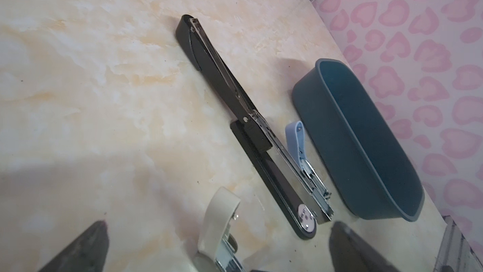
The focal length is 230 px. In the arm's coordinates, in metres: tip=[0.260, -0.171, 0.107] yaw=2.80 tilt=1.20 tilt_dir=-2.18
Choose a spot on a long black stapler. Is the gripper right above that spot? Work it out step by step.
Long black stapler: pixel (287, 180)
Where the gripper would land: (133, 259)
Error right in the picture ≈ 0.153 m
Error up in the picture ≈ 0.075 m
Picture right, in the arm's axes = (cos(yaw), sin(yaw)) = (cos(2.80), sin(2.80)) = (-0.942, 0.335)
Picture up, in the arm's axes = (-sin(yaw), cos(yaw)) = (-0.335, -0.942)
Move = error right · picture right + error up · picture up = 0.153 · (-0.942, 0.335) + 0.075 · (-0.335, -0.942) = (-0.169, -0.019) m
Goal = tip + move = (0.260, -0.171) + (-0.169, -0.019) = (0.091, -0.190) m
Length of the move = √((-0.169)² + (-0.019)²) = 0.170 m
Lined up (within 0.02 m)? 0.170 ≥ 0.02, so no
